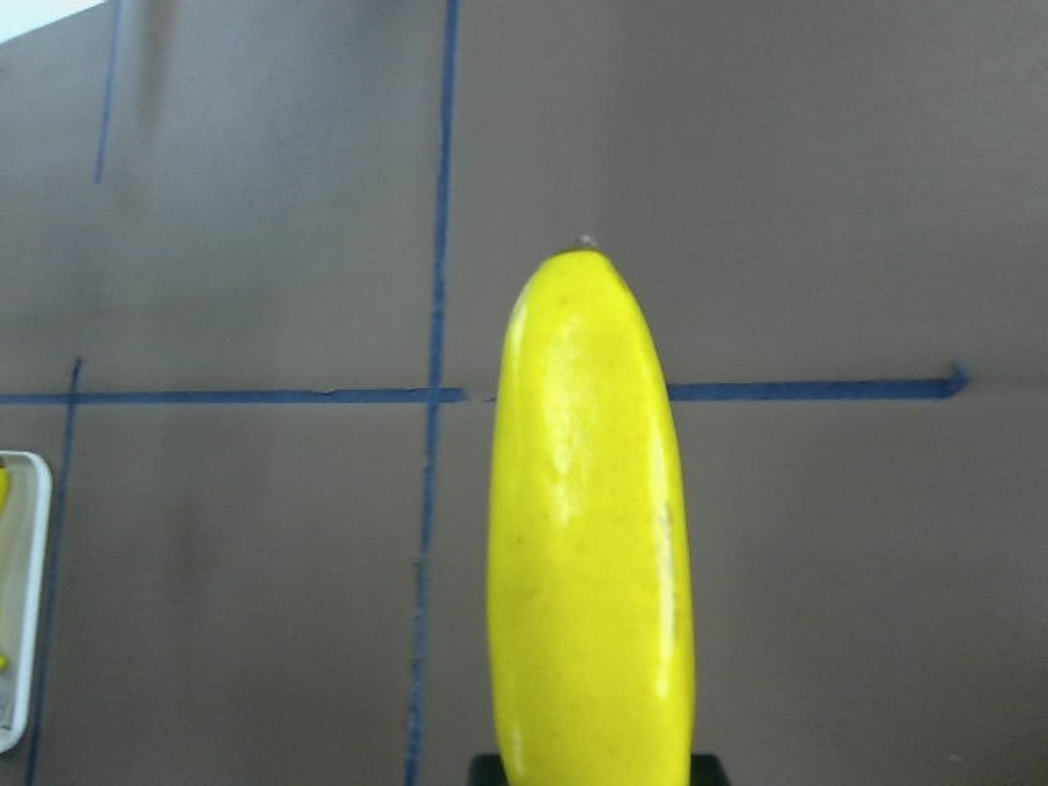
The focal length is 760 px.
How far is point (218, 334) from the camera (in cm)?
61.5
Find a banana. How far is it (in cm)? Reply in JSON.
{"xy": [591, 639], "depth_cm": 12.5}
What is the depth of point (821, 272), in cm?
40.5
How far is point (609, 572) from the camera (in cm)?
12.7
